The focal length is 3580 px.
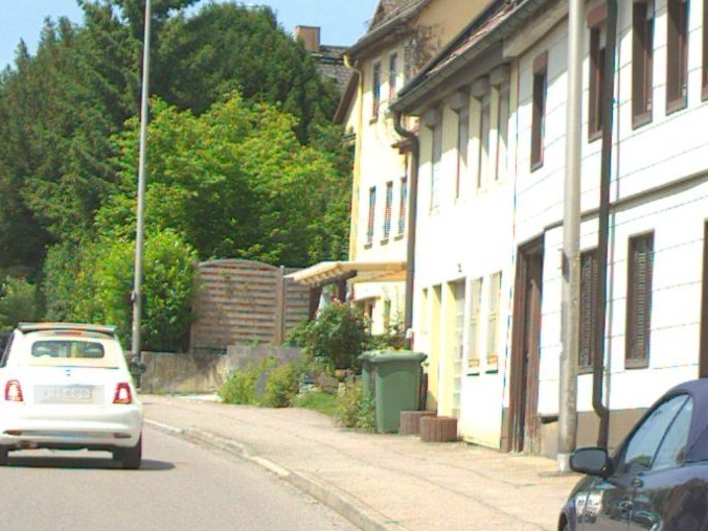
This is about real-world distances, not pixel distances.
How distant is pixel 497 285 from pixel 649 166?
11.5m

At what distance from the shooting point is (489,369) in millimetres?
46651

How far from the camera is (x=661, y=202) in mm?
33798

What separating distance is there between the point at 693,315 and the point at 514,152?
1278cm

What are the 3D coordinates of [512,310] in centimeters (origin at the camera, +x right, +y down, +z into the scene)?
(196, 55, 4404)

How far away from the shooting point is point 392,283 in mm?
72308

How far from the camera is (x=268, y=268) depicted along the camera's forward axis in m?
77.3

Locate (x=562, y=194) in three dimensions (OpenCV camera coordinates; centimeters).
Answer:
(234, -79, 4033)

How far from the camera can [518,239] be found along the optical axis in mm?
43595

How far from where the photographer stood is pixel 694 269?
32161 millimetres

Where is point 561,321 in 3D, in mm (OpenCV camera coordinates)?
(2373, 637, 41018)

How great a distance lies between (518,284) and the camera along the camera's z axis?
4346 cm

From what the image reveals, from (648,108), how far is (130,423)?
6.51 m

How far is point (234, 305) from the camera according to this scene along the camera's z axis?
3035 inches

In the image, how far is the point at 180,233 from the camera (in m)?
78.5
